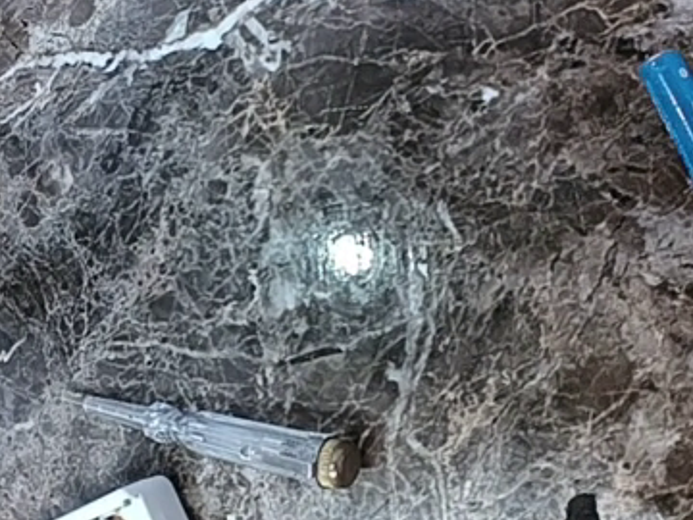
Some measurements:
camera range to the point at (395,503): 166 mm
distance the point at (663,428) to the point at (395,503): 71 mm
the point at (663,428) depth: 132 mm
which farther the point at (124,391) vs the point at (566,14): the point at (124,391)
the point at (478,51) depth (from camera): 152 mm
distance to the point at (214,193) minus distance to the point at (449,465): 37 mm
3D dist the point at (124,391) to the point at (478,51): 161 mm
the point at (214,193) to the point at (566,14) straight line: 113 mm
